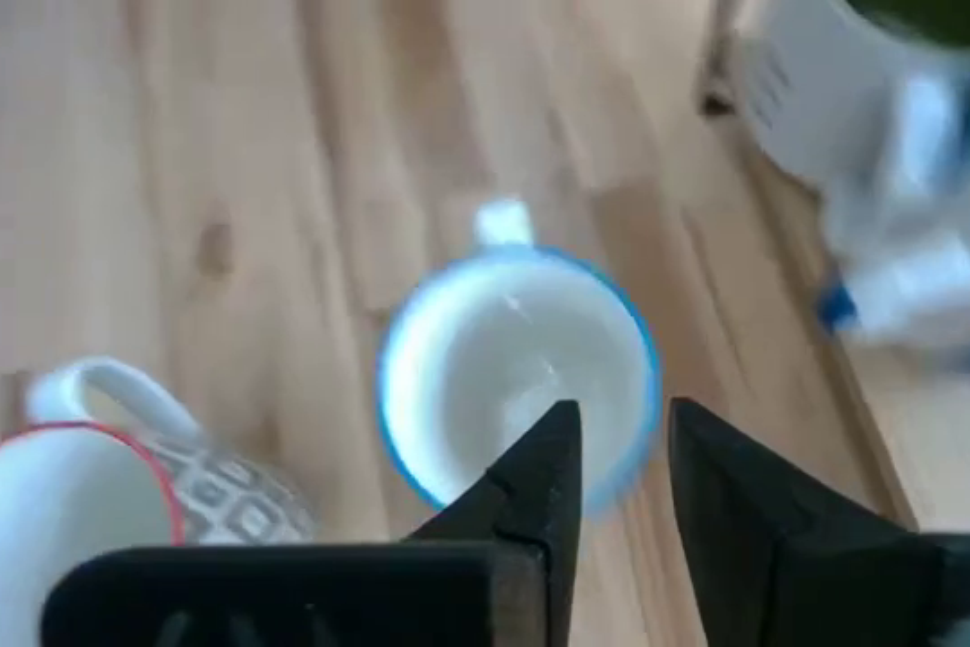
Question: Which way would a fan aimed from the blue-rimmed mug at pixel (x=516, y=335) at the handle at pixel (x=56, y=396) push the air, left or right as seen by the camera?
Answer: left

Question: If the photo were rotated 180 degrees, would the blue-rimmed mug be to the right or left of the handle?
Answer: left

